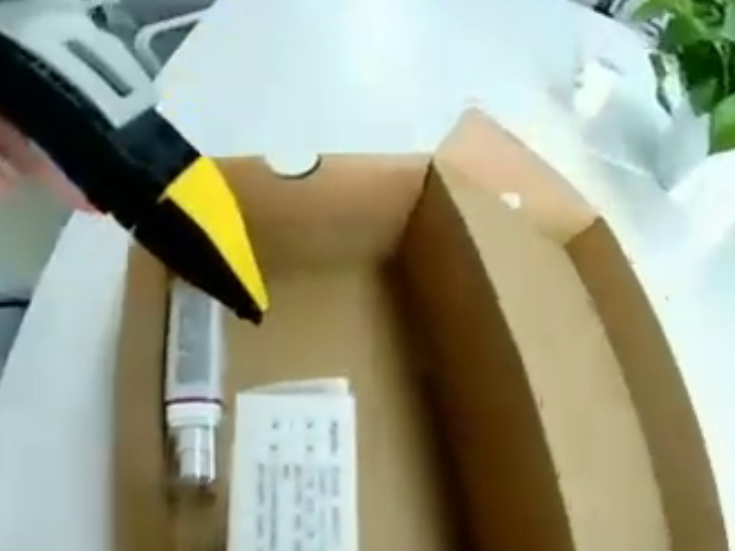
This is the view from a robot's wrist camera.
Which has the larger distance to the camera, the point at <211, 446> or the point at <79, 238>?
point at <79, 238>
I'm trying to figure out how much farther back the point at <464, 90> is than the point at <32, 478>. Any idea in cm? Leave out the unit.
35.5
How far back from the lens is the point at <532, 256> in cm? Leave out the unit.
27.8
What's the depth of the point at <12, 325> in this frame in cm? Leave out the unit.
24.6
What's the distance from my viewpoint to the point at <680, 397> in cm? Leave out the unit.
24.7
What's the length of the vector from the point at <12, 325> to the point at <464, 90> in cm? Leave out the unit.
52.5
